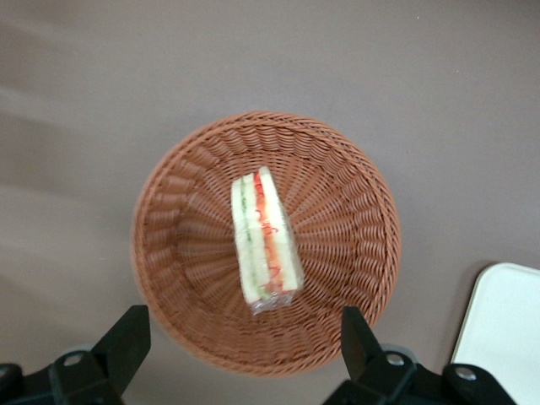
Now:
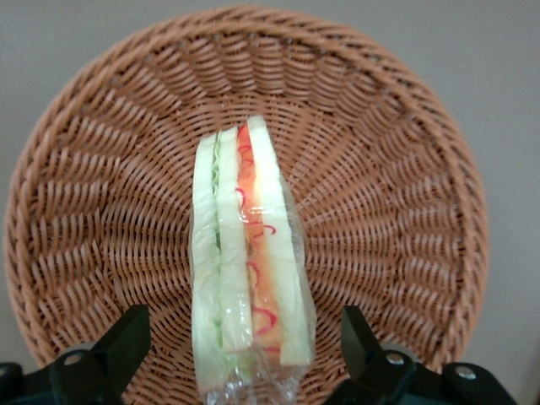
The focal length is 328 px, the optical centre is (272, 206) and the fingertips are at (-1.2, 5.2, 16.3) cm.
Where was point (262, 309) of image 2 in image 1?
[273, 267]
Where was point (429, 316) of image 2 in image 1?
[373, 275]
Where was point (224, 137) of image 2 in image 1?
[246, 180]
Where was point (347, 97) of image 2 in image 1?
[314, 151]
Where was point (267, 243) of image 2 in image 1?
[274, 236]
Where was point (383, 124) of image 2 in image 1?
[336, 165]
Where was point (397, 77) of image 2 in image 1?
[340, 142]
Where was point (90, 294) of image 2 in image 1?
[172, 276]
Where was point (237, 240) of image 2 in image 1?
[259, 236]
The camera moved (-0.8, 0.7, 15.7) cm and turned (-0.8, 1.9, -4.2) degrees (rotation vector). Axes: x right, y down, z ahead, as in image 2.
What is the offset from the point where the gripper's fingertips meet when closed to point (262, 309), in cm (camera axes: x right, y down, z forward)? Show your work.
In image 1: (273, 267)
Lens distortion: small
With the camera's turn undone = (273, 267) rotated by (0.8, -1.9, 4.2) degrees = (258, 262)
Disparity in y = 262 − 309 = -47 px
Pixels from centre = 262 − 206 = 56 px
Depth = (focal length × move down − pixels from centre × move ahead) / disparity = (328 × 0.7 − 56 × 15.7) / (-47) = (229.6 − 879.2) / (-47) = -649.6 / (-47) = 13.8 cm
Right of the camera = (x − centre x) × depth / focal length = (262 − 272) × 13.8 / 328 = -0.4 cm
Down from the camera = (y − centre y) × depth / focal length = (309 − 206) × 13.8 / 328 = 4.3 cm
Offset = (right, down, depth) − fingertips = (-0.4, 4.3, 13.8) − (-1.2, 5.2, 16.3) = (0.8, -0.9, -2.5) cm
If I closed now, would that point be between the fingertips? maybe
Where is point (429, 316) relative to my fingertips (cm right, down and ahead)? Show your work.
In image 1: (373, 275)
Lens distortion: small
With the camera's turn undone = (373, 275) rotated by (0.8, -1.9, 4.2) degrees = (356, 276)
Disparity in x = 356 − 429 = -73 px
Pixels from centre = 356 − 272 = 84 px
Depth = (focal length × move right − pixels from centre × move ahead) / disparity = (328 × (-0.8) − 84 × 15.7) / (-73) = (-262.4 − 1318.8) / (-73) = -1581.2 / (-73) = 21.7 cm
Right of the camera = (x − centre x) × depth / focal length = (429 − 272) × 21.7 / 328 = 10.4 cm
Down from the camera = (y − centre y) × depth / focal length = (316 − 206) × 21.7 / 328 = 7.3 cm
Offset = (right, down, depth) − fingertips = (10.4, 7.3, 21.7) − (-1.2, 5.2, 16.3) = (11.6, 2.1, 5.4) cm
If I closed now, would that point be between the fingertips? no
